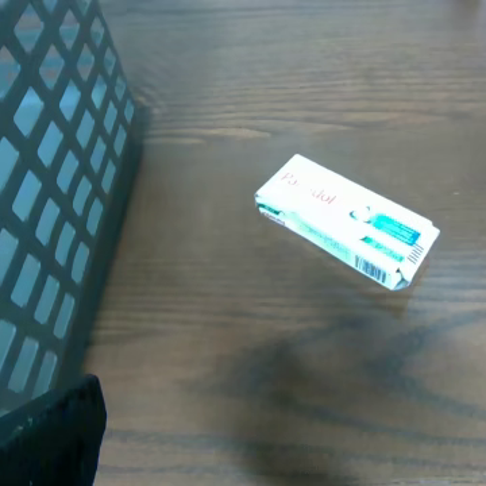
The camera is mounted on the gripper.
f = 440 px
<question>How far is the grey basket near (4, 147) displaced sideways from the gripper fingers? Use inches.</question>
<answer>left by 5.5 inches</answer>
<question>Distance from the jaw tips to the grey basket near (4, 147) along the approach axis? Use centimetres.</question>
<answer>approx. 13.0 centimetres</answer>
